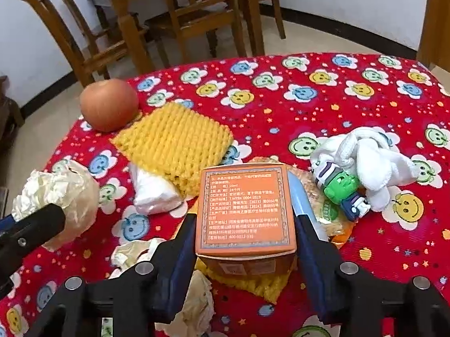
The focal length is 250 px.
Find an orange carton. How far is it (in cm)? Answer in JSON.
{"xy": [245, 217], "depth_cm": 11.1}
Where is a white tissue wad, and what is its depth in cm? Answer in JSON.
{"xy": [72, 188], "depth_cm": 12.7}
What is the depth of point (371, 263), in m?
0.14
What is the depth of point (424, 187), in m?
0.17
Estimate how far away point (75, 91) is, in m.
1.78
